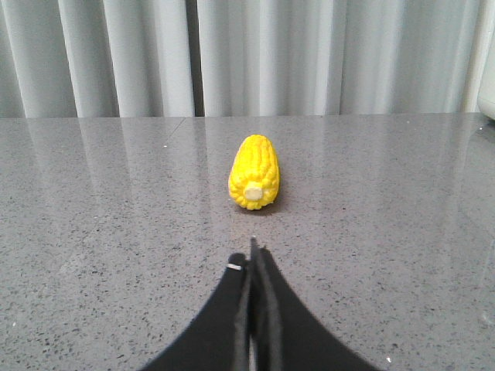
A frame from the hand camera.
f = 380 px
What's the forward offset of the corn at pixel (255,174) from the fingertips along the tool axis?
The corn at pixel (255,174) is 0.236 m ahead.
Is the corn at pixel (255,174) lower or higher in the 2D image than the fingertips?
The corn at pixel (255,174) is higher in the 2D image.
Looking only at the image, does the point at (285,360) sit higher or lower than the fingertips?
In the image, the point at (285,360) appears lower than the fingertips.
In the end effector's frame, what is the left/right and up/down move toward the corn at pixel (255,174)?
It's 0.005 m to the right and 0.052 m down in the gripper's frame.
